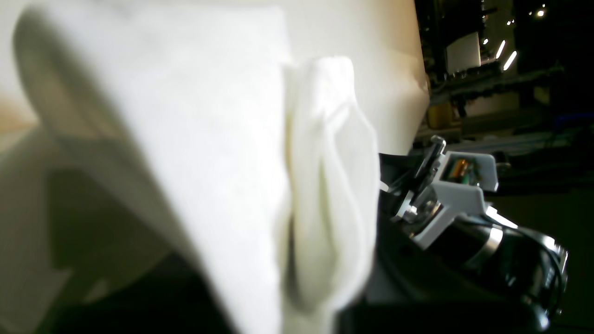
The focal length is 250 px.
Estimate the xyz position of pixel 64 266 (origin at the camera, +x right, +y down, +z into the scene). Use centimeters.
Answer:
(-11.5, 4.7, 12.0)

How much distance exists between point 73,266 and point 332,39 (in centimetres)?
36.0

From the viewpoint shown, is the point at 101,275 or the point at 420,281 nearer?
the point at 420,281

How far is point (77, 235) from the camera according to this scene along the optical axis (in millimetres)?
125

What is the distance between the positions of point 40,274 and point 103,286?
27mm

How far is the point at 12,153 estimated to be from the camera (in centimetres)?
10.9

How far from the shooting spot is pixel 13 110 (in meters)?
0.109

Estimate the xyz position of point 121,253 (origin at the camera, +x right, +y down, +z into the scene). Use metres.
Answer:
(-0.100, 0.047, 0.138)

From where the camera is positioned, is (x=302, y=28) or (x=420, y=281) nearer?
(x=420, y=281)

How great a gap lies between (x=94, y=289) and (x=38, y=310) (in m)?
0.021

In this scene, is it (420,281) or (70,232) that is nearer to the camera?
(420,281)

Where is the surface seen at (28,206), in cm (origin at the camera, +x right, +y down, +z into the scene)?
(-12.4, 1.7, 11.2)

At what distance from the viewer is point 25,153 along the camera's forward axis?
11.2 centimetres

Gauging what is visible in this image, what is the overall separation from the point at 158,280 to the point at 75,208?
0.108 metres

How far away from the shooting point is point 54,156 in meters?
0.120

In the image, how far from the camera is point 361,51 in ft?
1.436

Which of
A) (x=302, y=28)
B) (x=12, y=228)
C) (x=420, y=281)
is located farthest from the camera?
(x=302, y=28)

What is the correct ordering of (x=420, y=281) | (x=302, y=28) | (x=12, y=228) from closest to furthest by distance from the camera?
(x=420, y=281) → (x=12, y=228) → (x=302, y=28)

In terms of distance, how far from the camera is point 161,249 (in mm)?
152

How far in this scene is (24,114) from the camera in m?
0.111

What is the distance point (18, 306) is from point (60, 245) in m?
0.028

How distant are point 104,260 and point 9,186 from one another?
0.053 metres

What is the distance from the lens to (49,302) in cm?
11.5
